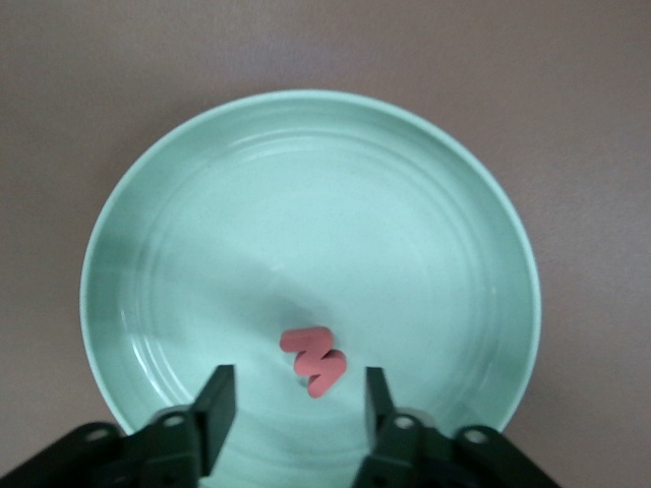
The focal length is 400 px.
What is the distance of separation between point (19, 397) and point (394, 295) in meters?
0.21

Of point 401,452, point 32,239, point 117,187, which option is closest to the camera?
point 401,452

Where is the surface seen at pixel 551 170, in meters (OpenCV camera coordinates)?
(0.103, -0.035, 0.180)

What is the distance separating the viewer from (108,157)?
0.18 m

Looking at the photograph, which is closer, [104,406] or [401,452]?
[401,452]

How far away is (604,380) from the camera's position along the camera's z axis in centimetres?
20.0

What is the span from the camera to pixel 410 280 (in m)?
0.18

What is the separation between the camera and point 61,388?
0.681 ft

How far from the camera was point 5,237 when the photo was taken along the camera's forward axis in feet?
0.63

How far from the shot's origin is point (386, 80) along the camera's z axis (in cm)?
17.3

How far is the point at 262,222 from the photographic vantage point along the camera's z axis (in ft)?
0.59

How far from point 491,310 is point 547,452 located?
9.6 cm

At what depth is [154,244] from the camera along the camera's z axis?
0.18m

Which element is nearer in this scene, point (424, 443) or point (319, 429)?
point (424, 443)

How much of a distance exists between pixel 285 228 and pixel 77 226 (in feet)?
0.34

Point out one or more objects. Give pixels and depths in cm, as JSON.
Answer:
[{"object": "green plate", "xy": [305, 173], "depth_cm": 17.5}]

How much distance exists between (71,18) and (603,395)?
1.023 feet

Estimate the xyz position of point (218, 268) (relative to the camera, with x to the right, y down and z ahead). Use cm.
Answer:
(-5.2, 1.1, 18.6)
